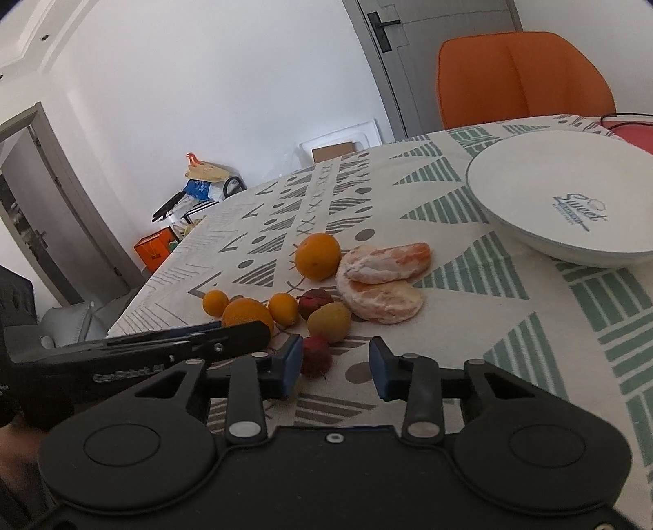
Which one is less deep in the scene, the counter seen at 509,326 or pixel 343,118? The counter seen at 509,326
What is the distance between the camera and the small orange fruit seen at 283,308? 21.5 cm
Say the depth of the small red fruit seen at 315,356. 17.0 cm
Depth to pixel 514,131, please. 34.6 cm
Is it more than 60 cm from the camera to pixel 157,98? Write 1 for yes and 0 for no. 1
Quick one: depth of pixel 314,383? 17.4 cm
